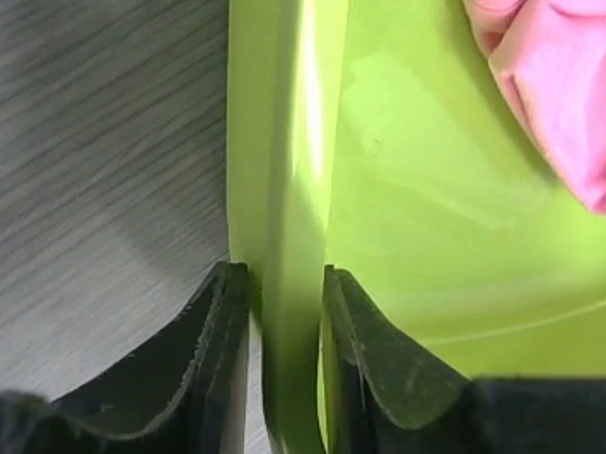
<question>For this image, determine the depth of the point at 173,185.
[A] 0.099m
[B] 0.180m
[C] 0.327m
[D] 0.594m</question>
<answer>B</answer>
<question>For this image, determine the depth of the point at 43,287.
[A] 0.172m
[B] 0.121m
[C] 0.244m
[D] 0.085m</question>
<answer>A</answer>
<question>For this image, determine the depth of the point at 547,221.
[A] 0.408m
[B] 0.143m
[C] 0.241m
[D] 0.689m</question>
<answer>C</answer>
<question>For this image, determine the depth of the point at 292,243.
[A] 0.116m
[B] 0.250m</question>
<answer>A</answer>
<question>For this image, determine the depth of the point at 372,207.
[A] 0.144m
[B] 0.100m
[C] 0.208m</question>
<answer>C</answer>
<question>For this image, determine the depth of the point at 219,282.
[A] 0.206m
[B] 0.127m</question>
<answer>B</answer>
<question>distance camera the point at 422,195
[A] 0.323m
[B] 0.215m
[C] 0.485m
[D] 0.729m</question>
<answer>B</answer>
<question>what's the real distance the point at 219,282 to the point at 422,195
[A] 0.035m
[B] 0.105m
[C] 0.061m
[D] 0.020m</question>
<answer>B</answer>
